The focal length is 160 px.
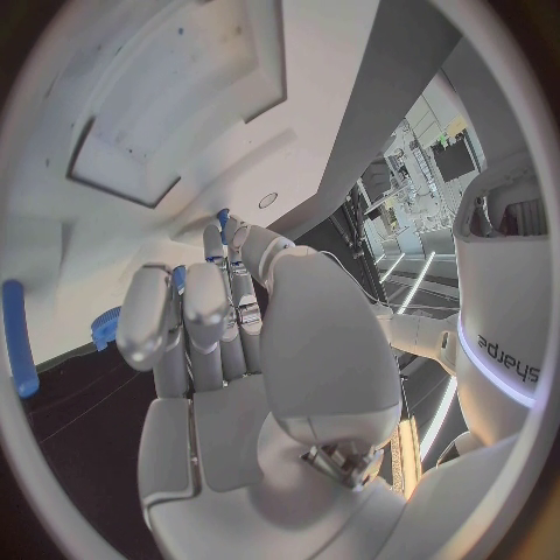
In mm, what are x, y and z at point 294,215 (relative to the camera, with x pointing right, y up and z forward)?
(41, 102, 302)

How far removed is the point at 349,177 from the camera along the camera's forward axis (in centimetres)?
27.8

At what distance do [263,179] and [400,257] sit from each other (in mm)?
4894

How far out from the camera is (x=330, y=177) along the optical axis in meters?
0.22

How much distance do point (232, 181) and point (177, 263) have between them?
10.1 cm

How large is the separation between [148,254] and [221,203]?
0.228 feet

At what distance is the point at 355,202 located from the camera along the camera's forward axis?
587 millimetres

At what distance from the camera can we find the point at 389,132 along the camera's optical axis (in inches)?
6.22

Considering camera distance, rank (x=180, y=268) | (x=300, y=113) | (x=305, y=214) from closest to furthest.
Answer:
1. (x=300, y=113)
2. (x=180, y=268)
3. (x=305, y=214)

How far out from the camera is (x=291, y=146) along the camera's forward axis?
0.344 feet

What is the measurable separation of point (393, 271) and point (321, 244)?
4.36 m

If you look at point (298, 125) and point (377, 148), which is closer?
point (298, 125)

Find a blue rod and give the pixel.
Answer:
(14, 338)

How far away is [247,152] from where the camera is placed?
0.08 meters

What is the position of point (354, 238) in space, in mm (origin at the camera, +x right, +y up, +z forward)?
(373, 152, 670)

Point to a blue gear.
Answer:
(106, 328)

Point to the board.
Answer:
(140, 70)

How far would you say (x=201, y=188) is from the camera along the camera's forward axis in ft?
0.28

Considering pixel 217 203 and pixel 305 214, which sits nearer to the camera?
pixel 217 203

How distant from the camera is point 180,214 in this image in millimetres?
94
